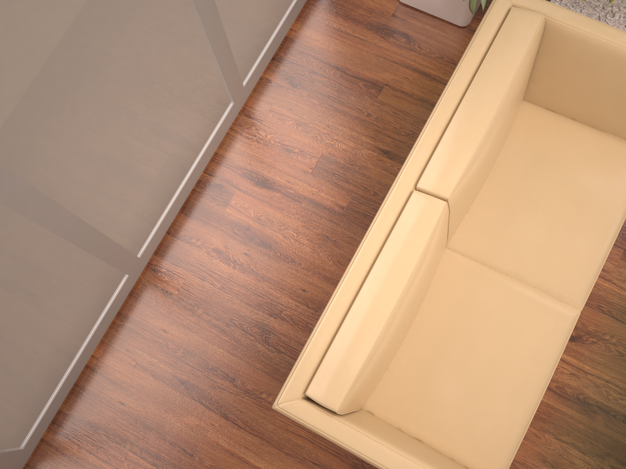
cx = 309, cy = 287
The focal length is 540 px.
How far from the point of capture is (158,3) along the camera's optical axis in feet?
6.15

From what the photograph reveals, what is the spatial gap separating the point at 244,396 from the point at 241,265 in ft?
2.11

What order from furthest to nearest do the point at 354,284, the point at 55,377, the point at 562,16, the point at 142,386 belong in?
the point at 142,386 > the point at 55,377 > the point at 562,16 > the point at 354,284

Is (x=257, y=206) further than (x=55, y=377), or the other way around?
(x=257, y=206)

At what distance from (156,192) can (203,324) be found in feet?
2.20

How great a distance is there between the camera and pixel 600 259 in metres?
2.16

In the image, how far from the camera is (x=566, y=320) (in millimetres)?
2121

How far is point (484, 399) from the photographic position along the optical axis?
2.07m

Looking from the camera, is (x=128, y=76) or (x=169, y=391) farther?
(x=169, y=391)

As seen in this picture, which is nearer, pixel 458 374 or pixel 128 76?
pixel 128 76

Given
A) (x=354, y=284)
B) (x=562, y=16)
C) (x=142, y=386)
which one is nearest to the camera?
(x=354, y=284)

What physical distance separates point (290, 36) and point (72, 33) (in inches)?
62.9

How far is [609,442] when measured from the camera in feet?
7.89

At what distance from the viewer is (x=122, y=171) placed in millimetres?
2157

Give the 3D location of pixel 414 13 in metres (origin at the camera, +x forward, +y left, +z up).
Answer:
(2.92, -0.57, 1.48)

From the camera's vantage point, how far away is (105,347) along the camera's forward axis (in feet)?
8.73

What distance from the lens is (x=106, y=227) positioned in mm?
2241

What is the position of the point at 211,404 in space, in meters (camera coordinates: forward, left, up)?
(2.57, 0.47, -0.56)

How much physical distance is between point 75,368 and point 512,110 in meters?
2.20

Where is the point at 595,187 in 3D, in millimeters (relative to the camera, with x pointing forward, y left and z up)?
(2210, -1174, 406)

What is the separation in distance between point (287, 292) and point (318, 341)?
34.8 inches

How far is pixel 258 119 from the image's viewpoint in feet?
9.36

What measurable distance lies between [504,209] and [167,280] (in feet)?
5.30
